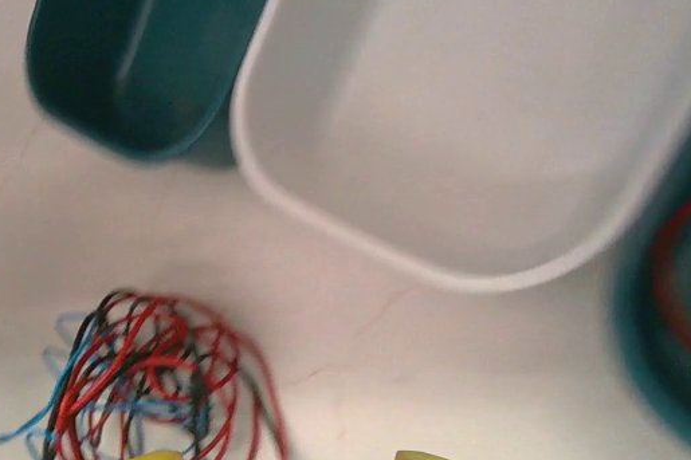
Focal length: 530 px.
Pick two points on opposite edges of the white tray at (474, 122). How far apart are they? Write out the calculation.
Physical size ≈ 16.2 cm
Edges: (234, 129), (690, 129)
Apparent size = 690 - 234 = 456 px
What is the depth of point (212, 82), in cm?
31.9
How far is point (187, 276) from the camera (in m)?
0.326
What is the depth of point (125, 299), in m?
0.339
